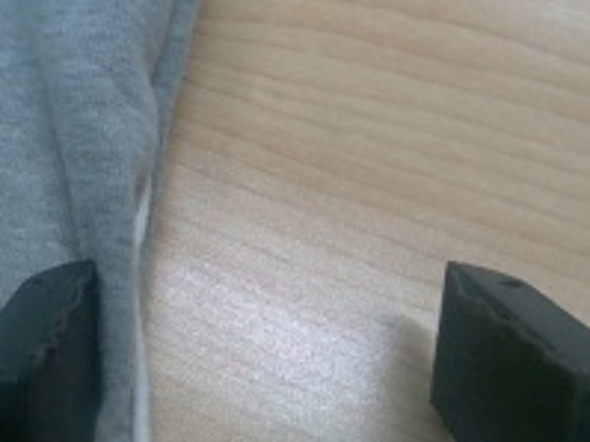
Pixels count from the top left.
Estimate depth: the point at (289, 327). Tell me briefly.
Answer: The scene depth at the point at (289, 327) is 114 mm.
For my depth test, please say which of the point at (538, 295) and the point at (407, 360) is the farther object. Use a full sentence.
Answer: Of the two, the point at (538, 295) and the point at (407, 360), the farther is the point at (407, 360).
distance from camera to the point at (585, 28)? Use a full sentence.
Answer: The distance between the lens and the point at (585, 28) is 153 mm.
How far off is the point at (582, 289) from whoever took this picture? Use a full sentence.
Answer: Measured from the camera, the point at (582, 289) is 124 mm away.
